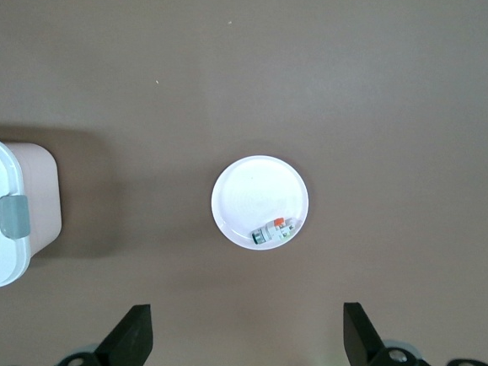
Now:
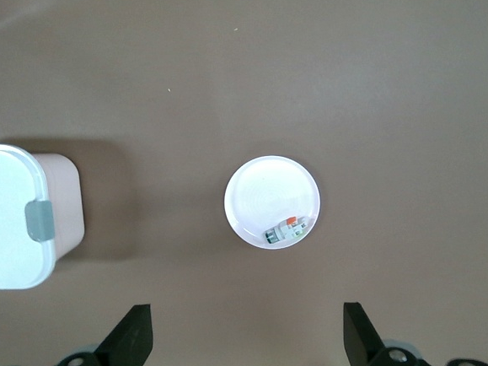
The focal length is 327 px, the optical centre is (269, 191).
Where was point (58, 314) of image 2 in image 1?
[30, 312]
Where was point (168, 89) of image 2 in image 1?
[156, 81]
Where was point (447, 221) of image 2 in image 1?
[431, 226]
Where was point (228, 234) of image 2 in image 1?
[215, 233]
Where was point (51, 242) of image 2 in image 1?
[26, 239]
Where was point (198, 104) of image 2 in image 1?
[187, 98]
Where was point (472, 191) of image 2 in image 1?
[457, 197]
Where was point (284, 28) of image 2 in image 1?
[280, 24]
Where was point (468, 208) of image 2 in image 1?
[452, 214]
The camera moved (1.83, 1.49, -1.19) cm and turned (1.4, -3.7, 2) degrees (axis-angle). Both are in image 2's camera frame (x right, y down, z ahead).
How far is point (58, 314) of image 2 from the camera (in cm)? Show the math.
Match in image 1: (30, 312)
Lens distortion: small
With the camera's turn undone = (30, 312) rotated by (-1.4, 3.7, -2) degrees = (63, 323)
Parallax in y = 323 - 314 = 9 px, too small to triangulate
Estimated depth ≈ 71.3 cm
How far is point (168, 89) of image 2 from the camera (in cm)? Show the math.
Match in image 1: (156, 81)
Lens distortion: small
With the camera's turn undone = (156, 81) rotated by (-1.4, 3.7, -2) degrees = (176, 95)
Parallax in x = 176 - 168 = 8 px, too small to triangulate
Estimated depth ≈ 61.9 cm
